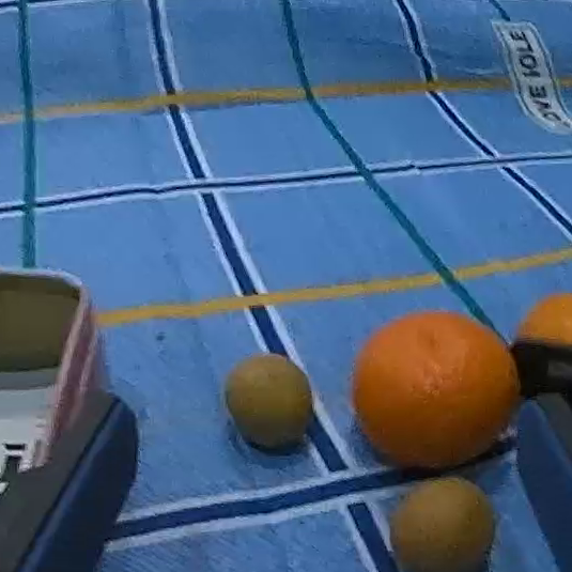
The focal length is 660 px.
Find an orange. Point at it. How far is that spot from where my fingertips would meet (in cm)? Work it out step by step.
Where the fingertips would meet: at (323, 407), depth ≈ 13.1 cm
Orange: at (435, 391), depth ≈ 16.7 cm
Forward = object depth - fingertip depth = 16.7 - 13.1 = 3.6 cm
Right of the fingertips ≈ 2.9 cm
Down from the fingertips ≈ 0.6 cm
Straight-line distance = sqrt(forward^2 + right^2 + down^2) = sqrt(3.6^2 + 2.9^2 + 0.6^2) = 4.7 cm
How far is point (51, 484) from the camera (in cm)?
8.5
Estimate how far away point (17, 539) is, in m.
0.073
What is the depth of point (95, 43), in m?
0.338
